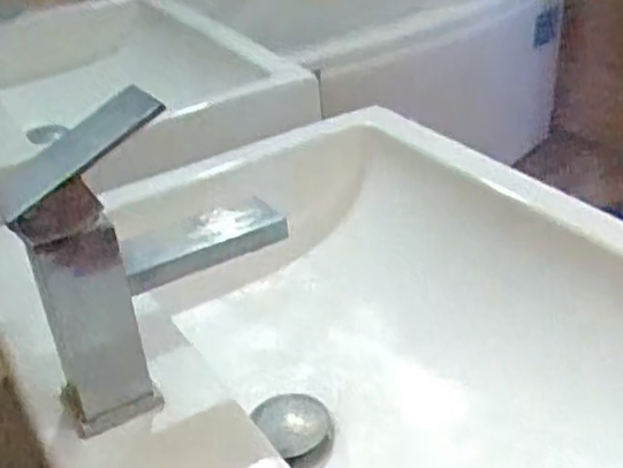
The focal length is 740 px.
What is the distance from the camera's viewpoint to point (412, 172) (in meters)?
0.748

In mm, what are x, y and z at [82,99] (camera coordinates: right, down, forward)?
(-494, -289, 1614)

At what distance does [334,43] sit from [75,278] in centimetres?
235.3

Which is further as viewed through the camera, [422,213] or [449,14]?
[449,14]

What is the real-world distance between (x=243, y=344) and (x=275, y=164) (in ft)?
0.675

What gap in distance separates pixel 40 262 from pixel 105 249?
0.126 ft

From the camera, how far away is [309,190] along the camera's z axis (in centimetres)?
80.3

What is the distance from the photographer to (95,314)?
1.431 feet

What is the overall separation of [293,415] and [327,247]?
26.5 centimetres

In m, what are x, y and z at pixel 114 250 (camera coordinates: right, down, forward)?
(-0.110, 0.009, 0.417)

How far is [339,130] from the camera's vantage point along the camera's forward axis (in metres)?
0.793

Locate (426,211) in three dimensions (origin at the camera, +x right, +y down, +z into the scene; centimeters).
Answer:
(11.7, -2.3, 74.3)

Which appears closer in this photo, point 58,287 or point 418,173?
point 58,287

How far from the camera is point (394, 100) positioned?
276.5 cm

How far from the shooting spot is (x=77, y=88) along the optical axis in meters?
1.594

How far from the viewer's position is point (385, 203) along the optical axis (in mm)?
775

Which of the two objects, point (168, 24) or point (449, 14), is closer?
point (168, 24)

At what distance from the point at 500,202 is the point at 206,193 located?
0.323m

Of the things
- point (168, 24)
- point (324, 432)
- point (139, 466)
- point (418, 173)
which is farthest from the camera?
point (168, 24)

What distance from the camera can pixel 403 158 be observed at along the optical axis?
75.3cm

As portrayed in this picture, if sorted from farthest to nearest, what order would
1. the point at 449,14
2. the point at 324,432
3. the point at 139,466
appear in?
the point at 449,14
the point at 324,432
the point at 139,466

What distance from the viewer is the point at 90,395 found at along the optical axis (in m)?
0.448

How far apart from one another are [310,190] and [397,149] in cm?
10.9
